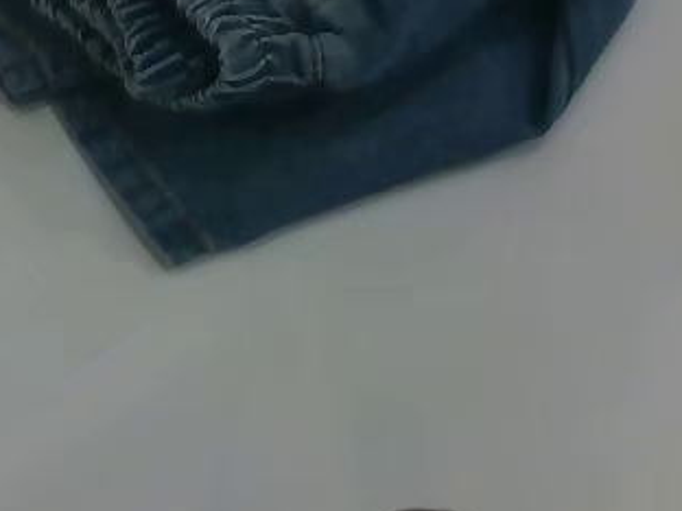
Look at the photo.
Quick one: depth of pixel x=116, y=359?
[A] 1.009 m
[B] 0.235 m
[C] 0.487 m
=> [C] 0.487 m
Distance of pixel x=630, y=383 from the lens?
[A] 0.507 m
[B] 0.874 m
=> [A] 0.507 m
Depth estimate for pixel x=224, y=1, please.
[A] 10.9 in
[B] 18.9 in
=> [B] 18.9 in
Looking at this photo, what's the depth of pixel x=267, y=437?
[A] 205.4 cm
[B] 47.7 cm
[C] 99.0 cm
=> [B] 47.7 cm
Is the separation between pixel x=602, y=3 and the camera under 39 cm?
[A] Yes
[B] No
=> [B] No
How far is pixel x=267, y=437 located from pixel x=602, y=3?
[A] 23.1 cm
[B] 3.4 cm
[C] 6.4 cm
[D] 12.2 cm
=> [A] 23.1 cm
